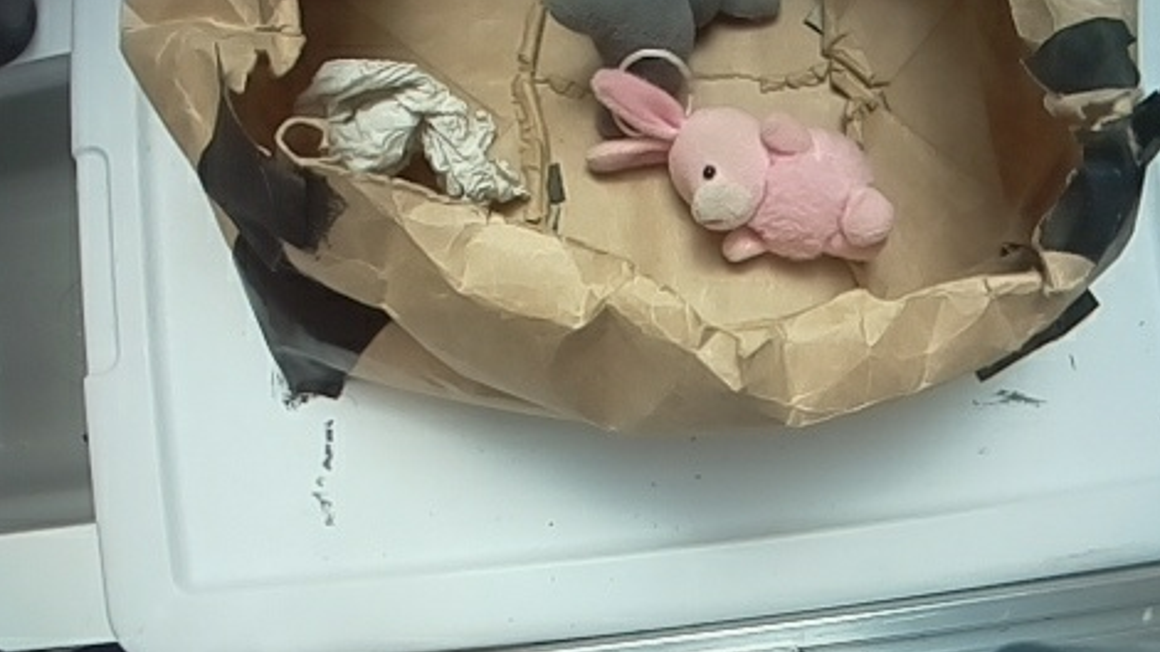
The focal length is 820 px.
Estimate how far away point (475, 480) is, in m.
0.282
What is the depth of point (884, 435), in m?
0.279
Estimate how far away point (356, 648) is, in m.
0.281
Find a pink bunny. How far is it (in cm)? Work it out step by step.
Position in the image: (778, 183)
Endpoints: (599, 145), (892, 223)
Size in pixels = sqrt((892 - 599)^2 + (223 - 145)^2) = 303 px
Actual size: about 10.1 cm
Distance from the camera = focal length * actual size / size in pixels = 820 * 10.1 / 303 = 27.3 cm
